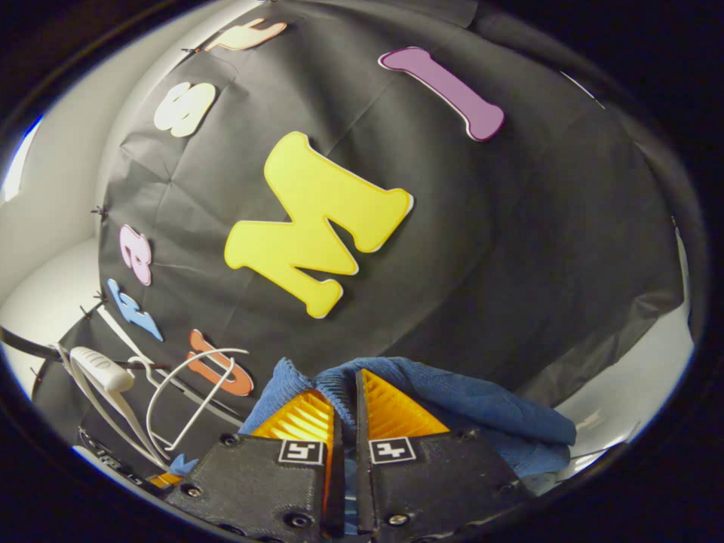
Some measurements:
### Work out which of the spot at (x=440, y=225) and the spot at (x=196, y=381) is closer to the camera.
Between the spot at (x=440, y=225) and the spot at (x=196, y=381), the one more in the foreground is the spot at (x=440, y=225).

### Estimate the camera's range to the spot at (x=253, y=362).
The z-distance from the camera to the spot at (x=253, y=362) is 59.3 cm.

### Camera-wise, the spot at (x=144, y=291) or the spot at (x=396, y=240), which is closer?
Of the two, the spot at (x=144, y=291) and the spot at (x=396, y=240), the one nearest the camera is the spot at (x=396, y=240).

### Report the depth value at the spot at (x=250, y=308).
The distance between the lens and the spot at (x=250, y=308) is 52.6 cm.

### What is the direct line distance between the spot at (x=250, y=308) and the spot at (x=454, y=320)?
The spot at (x=454, y=320) lies at a distance from the spot at (x=250, y=308) of about 47.3 cm.

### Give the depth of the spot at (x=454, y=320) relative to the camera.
The range from the camera to the spot at (x=454, y=320) is 49.3 cm.

